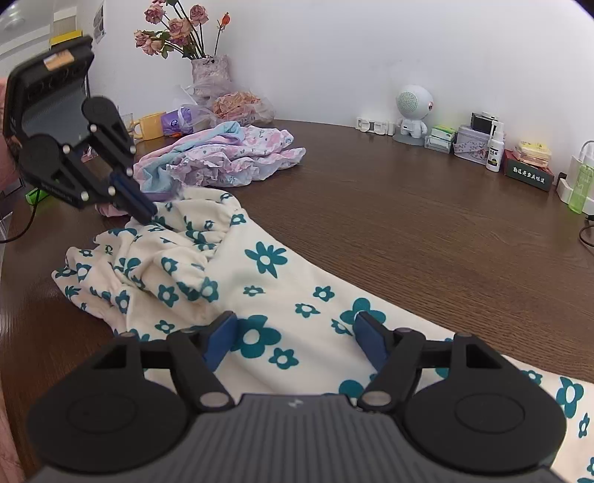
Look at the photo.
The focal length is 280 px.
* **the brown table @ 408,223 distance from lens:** 26.5 centimetres
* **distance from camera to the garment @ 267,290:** 16.1 centimetres
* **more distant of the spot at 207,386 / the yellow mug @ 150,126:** the yellow mug @ 150,126
